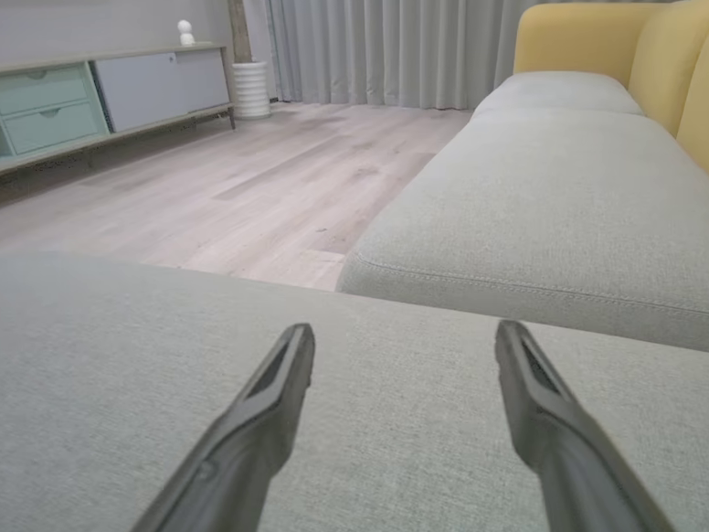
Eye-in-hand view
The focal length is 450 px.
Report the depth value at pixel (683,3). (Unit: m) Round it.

1.60 m

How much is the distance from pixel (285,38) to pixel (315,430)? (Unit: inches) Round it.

164 in

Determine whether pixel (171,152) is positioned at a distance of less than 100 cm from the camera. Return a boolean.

false

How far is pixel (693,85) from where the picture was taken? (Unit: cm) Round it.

116 cm

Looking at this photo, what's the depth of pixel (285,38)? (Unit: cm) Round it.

389 cm

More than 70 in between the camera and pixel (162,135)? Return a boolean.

true

